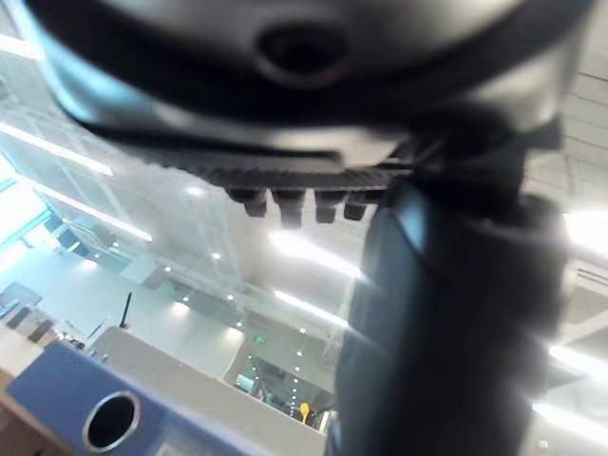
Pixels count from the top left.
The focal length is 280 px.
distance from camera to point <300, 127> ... 50 mm.
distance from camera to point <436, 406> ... 49 mm.
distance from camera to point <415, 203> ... 52 mm.
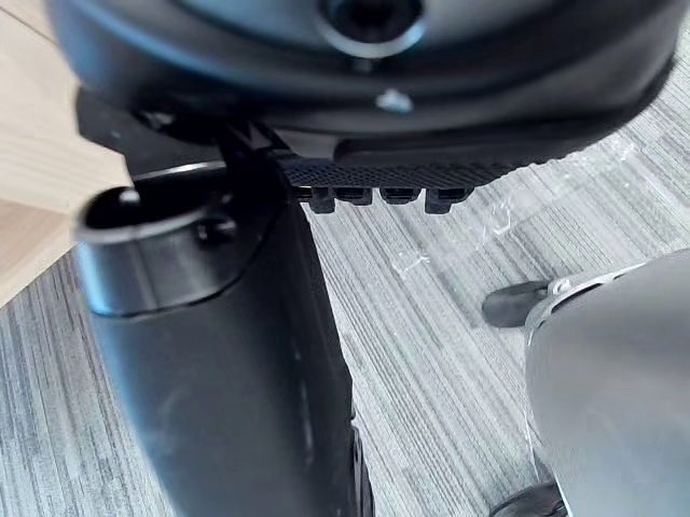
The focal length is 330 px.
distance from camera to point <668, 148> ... 498 mm.
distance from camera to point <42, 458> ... 849 mm.
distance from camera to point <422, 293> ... 586 mm.
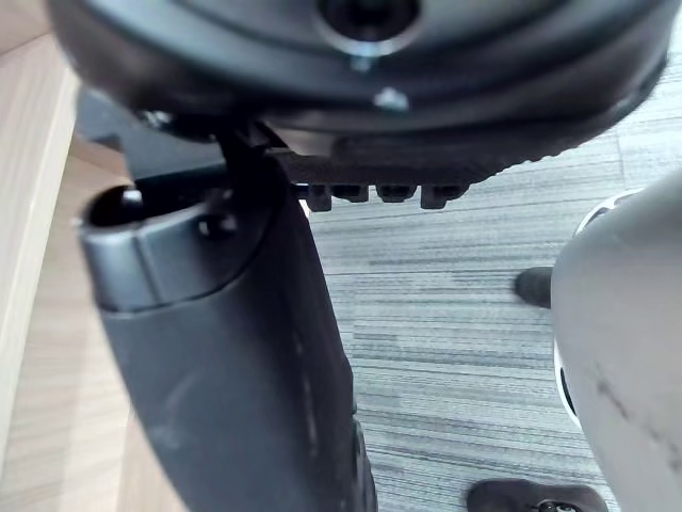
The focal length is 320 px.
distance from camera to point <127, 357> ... 42 mm.
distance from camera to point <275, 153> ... 61 mm.
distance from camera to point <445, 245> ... 612 mm.
